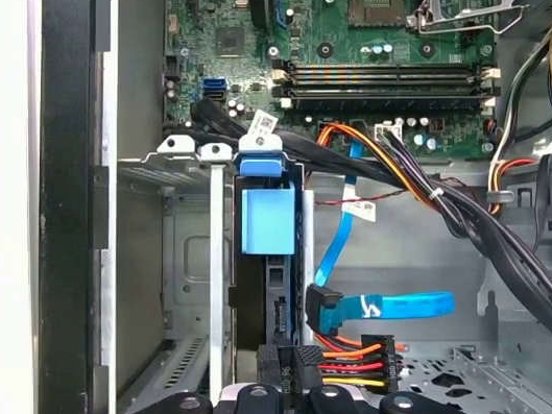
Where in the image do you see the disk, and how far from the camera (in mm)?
(268, 220), 166 mm

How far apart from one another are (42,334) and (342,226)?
0.557 ft

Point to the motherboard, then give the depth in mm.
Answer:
(367, 45), 310 mm

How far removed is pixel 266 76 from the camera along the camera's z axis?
30.9 centimetres

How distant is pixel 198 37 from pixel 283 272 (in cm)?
21.7

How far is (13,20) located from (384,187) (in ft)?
1.060

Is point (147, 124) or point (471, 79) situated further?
point (471, 79)

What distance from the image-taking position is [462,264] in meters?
0.326

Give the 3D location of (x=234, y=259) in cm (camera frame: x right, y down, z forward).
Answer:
(-1.7, 2.1, 17.1)

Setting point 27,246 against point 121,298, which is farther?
point 27,246

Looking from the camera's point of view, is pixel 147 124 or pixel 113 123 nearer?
pixel 113 123

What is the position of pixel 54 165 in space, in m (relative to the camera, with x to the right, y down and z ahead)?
(-0.082, -0.015, 0.150)

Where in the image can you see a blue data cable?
[388,309]

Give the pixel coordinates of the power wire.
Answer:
(357, 351)

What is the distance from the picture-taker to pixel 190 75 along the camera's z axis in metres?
0.308

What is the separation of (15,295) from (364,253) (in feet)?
0.926

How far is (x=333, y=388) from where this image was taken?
11.6 cm

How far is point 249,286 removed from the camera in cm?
17.1

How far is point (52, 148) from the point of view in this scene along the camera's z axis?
0.150 m

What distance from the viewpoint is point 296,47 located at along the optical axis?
31.0 cm

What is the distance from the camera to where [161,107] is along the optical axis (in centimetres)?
29.6
